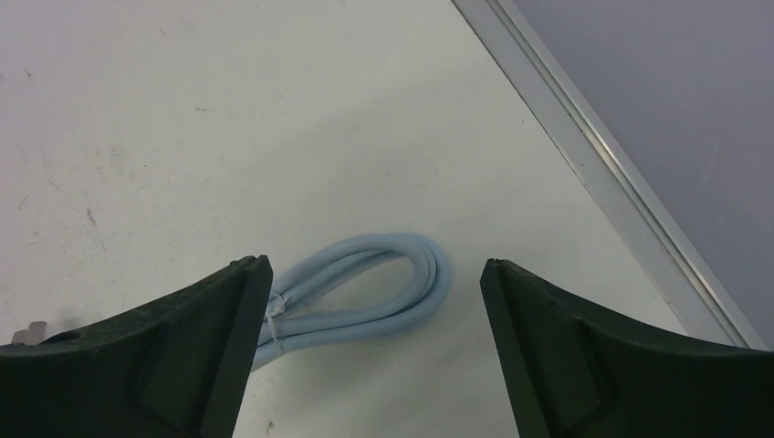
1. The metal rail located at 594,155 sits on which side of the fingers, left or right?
right
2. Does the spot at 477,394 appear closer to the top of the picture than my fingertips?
no
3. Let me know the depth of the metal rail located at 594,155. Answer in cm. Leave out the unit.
25.9
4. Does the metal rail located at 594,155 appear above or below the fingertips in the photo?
above
